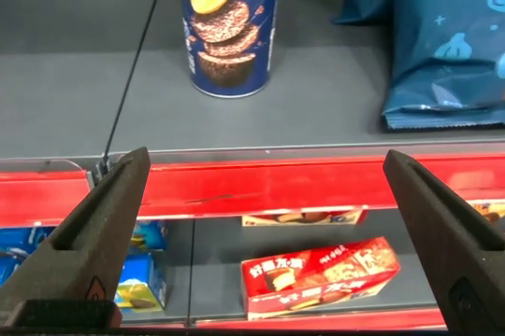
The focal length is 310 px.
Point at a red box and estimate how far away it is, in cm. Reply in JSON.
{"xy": [308, 279], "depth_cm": 45.3}
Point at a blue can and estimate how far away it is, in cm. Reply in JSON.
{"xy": [228, 24], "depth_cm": 20.7}
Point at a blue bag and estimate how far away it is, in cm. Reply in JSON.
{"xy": [469, 73], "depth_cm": 18.8}
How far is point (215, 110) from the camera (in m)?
0.238
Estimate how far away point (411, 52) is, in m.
0.213
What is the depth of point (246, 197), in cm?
21.2
